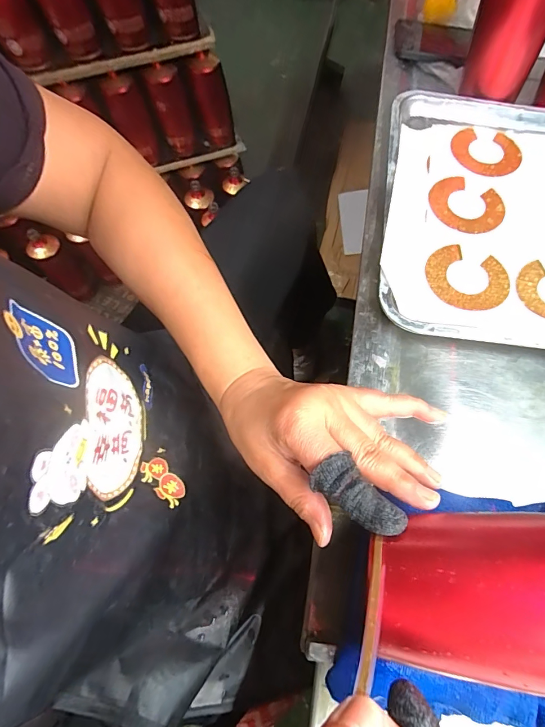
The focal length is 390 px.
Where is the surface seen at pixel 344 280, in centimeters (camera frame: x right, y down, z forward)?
(22.6, -23.1, 114.4)

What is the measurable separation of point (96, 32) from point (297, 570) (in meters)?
1.054

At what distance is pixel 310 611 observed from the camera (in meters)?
0.230

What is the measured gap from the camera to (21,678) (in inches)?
6.66

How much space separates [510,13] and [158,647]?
0.756 metres

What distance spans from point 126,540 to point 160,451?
2.96 inches

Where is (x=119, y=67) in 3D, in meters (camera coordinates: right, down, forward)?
(-0.297, -0.598, 0.950)

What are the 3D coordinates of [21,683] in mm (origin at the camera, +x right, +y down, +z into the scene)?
(-105, 138, 169)

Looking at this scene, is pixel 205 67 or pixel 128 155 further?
pixel 205 67

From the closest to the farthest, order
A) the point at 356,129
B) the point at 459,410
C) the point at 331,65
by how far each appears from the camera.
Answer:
the point at 459,410
the point at 356,129
the point at 331,65

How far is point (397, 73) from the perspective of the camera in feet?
1.790

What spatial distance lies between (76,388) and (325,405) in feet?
0.429

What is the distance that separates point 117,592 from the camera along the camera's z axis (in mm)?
229

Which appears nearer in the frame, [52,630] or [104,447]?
[52,630]

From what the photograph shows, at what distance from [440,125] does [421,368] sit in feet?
1.116

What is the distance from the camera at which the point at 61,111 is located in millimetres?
313

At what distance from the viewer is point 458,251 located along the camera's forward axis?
38.7 cm

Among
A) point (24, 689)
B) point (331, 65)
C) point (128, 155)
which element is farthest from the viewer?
point (331, 65)

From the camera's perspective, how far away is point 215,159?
1141mm

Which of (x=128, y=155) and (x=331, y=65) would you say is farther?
(x=331, y=65)

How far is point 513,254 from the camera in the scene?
37.7 cm

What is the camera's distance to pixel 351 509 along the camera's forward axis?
194 mm

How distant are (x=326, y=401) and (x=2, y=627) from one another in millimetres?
180
